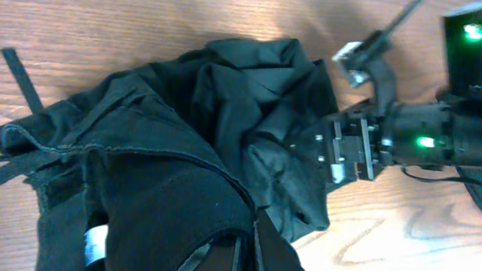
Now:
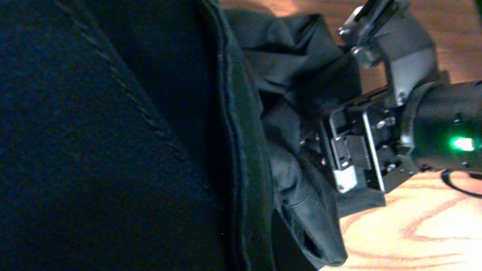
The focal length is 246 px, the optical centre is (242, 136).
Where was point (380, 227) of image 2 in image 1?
[315, 257]
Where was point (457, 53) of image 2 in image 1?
hidden
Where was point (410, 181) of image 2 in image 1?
[335, 215]
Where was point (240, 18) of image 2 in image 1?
[190, 87]
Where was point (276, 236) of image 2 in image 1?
on the gripper
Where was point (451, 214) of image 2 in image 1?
[369, 240]
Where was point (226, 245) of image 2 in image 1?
on the gripper
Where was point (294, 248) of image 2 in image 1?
on the gripper
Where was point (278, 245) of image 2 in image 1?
on the gripper
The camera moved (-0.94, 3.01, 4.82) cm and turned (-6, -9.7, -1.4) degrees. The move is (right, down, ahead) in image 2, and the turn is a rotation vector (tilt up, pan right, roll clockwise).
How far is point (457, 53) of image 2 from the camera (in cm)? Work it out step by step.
Match in image 1: hidden, so can't triangulate
Estimated depth: about 30.7 cm
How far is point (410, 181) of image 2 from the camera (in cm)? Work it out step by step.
Match in image 1: (335, 215)
Lens distortion: small
With the camera's turn undone = (335, 215) rotated by (6, 9.7, 1.4) degrees = (381, 195)
Shift in x = 381 - 410 = -29 px
Pixels from centre = 381 - 242 = 139 px
Depth = (focal length * move right - pixels from centre * move ahead) / shift = (246 * (-0.94) - 139 * 4.82) / (-29) = (-231.24 - 669.98) / (-29) = -901.22 / (-29) = 31.1 cm
